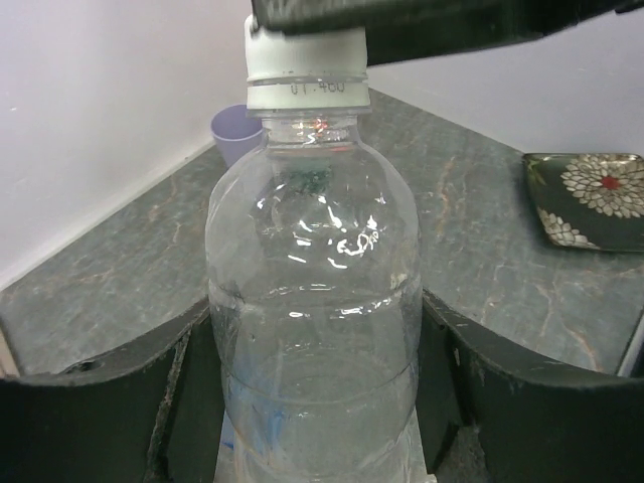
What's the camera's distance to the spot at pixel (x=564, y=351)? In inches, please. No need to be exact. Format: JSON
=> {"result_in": 19}
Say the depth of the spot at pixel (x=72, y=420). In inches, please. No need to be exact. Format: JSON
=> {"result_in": 2}
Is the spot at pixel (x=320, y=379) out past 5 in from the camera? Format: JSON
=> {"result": false}
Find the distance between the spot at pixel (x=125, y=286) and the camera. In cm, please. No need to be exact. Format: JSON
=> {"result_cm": 56}
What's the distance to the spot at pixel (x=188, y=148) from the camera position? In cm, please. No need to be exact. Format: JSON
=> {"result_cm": 73}
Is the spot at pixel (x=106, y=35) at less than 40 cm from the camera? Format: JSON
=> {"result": false}
